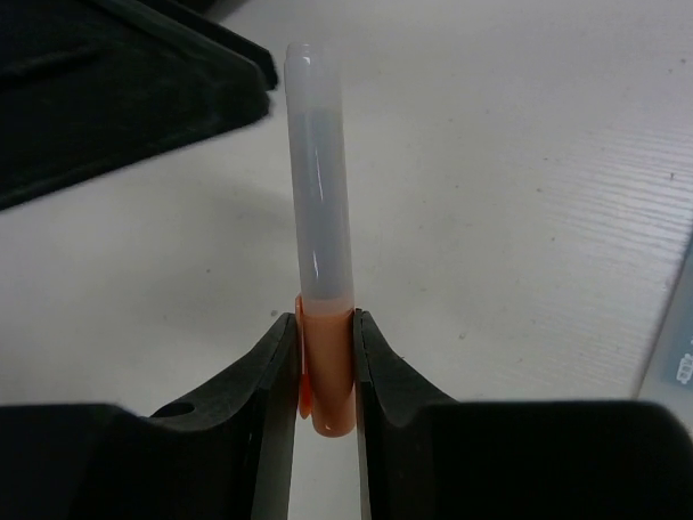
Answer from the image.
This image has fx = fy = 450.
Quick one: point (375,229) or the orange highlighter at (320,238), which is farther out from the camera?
point (375,229)
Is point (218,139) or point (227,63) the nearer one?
point (227,63)
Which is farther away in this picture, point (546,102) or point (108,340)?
point (108,340)
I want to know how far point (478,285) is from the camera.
251 mm
